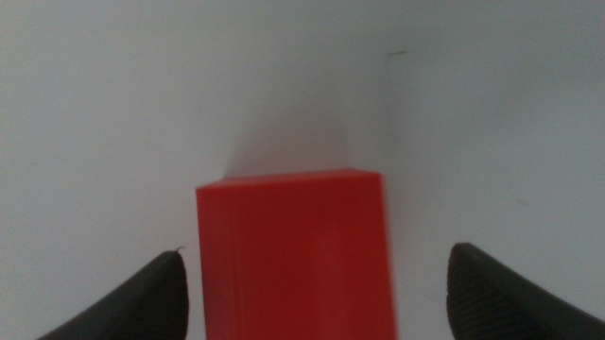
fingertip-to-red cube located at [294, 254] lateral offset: left: 0.6 centimetres
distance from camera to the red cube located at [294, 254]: 13.3 centimetres
